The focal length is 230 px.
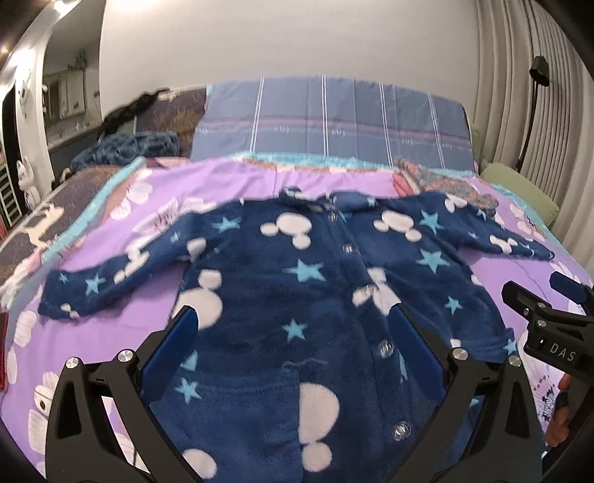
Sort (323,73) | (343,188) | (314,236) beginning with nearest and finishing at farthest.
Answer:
1. (314,236)
2. (343,188)
3. (323,73)

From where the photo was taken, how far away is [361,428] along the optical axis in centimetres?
13.3

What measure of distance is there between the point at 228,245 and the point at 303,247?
108 millimetres

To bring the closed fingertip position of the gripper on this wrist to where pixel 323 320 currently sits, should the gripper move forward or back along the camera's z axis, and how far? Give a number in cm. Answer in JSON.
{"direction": "forward", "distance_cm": 10.0}

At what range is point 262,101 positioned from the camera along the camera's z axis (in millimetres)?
932

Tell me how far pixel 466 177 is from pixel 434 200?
2.231 feet

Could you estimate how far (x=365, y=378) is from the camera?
6.82 inches

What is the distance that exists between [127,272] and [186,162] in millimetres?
518

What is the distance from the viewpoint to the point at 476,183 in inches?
28.23

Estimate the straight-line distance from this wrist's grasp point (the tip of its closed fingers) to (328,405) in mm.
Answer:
112

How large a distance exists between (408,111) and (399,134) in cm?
17.0

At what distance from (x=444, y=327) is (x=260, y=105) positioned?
1080 millimetres

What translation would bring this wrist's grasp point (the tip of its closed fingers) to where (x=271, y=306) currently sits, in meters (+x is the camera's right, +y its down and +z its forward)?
(-0.025, 0.037, 0.114)

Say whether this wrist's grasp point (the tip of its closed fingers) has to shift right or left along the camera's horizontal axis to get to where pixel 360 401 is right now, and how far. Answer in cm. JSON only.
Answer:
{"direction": "right", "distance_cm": 5.7}

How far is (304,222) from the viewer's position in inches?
14.91

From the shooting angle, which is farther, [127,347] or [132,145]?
[132,145]

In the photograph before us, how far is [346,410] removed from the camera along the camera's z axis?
15.0cm

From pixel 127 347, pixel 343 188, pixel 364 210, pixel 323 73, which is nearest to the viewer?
pixel 127 347

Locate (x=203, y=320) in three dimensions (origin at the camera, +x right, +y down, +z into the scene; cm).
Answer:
(-9.8, 8.5, 22.3)

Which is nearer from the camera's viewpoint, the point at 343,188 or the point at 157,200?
the point at 157,200

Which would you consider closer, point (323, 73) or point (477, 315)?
point (477, 315)

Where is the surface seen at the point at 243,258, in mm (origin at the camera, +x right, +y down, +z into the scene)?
(-70, 23, 307)

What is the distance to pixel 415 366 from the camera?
3.00 inches

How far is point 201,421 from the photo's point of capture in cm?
13.5

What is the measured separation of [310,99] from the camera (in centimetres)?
93.1

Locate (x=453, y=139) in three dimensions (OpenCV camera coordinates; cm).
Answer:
(86.5, -55.3, 93.4)

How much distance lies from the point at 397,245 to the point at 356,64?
117.5cm
